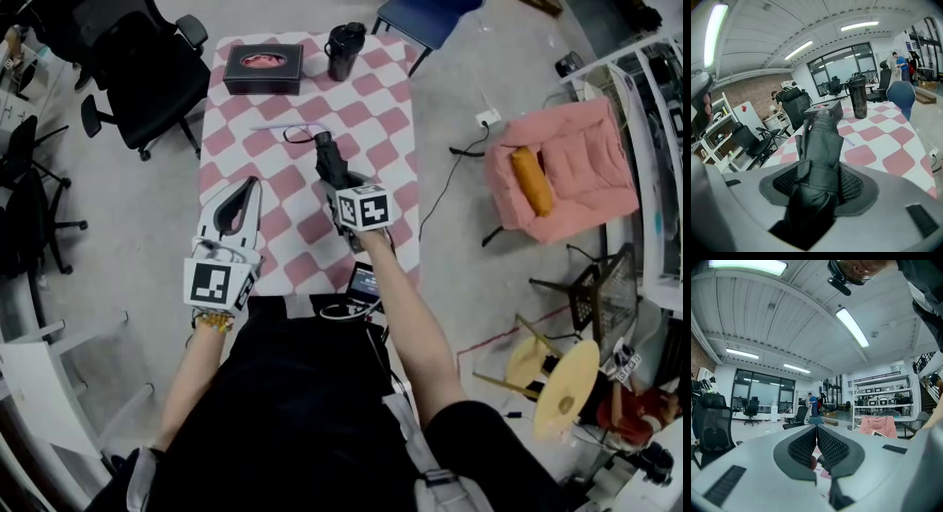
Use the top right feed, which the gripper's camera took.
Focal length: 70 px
- From where this photo was taken, how far away is the spot at pixel x=807, y=75, in meters?
- 3.95 m
- If you measured straight from the spot at pixel x=849, y=65 to the spot at pixel x=808, y=176 with a ruler, what would you get, in meters?
- 4.81 m
- Is the spot at pixel x=808, y=176 further back in the scene than the spot at pixel x=773, y=84?
- No
